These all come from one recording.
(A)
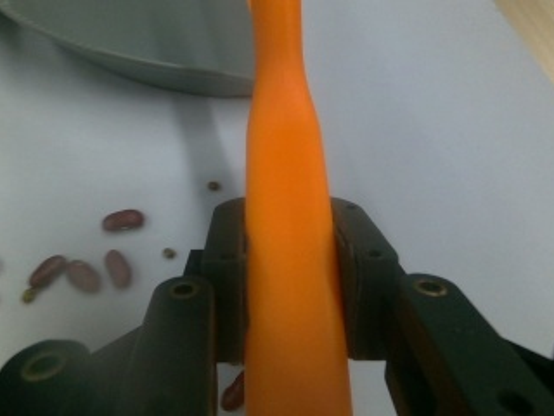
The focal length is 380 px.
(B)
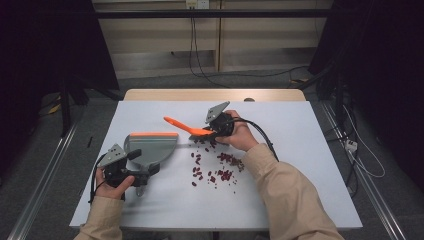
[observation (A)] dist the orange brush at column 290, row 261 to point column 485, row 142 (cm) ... 17.9
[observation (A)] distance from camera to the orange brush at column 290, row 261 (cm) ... 8.1
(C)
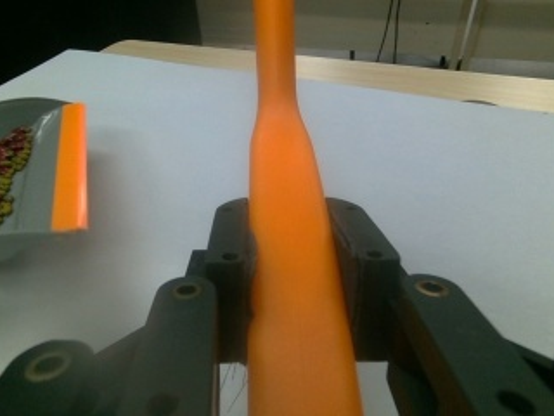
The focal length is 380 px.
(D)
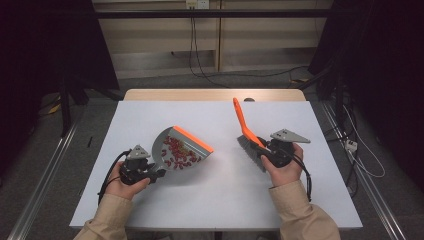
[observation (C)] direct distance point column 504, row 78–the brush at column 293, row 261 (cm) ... 40.4
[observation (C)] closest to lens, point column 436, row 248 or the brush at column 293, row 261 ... brush at column 293, row 261
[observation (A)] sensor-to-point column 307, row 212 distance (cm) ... 8.5
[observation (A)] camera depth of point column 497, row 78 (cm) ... 24.1
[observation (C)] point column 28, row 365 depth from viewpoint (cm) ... 5.4
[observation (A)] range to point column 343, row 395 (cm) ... 7.1
